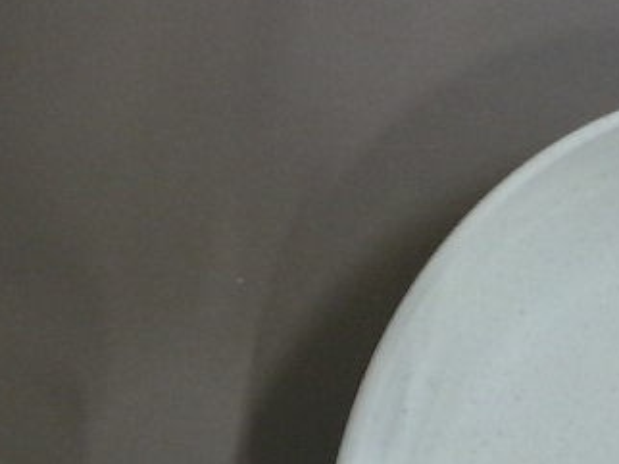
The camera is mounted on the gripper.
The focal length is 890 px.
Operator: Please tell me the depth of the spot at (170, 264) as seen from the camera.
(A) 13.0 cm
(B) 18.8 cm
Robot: (B) 18.8 cm
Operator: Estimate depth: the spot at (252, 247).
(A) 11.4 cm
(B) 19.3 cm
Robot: (B) 19.3 cm
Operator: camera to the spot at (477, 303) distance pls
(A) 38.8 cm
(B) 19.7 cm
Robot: (B) 19.7 cm
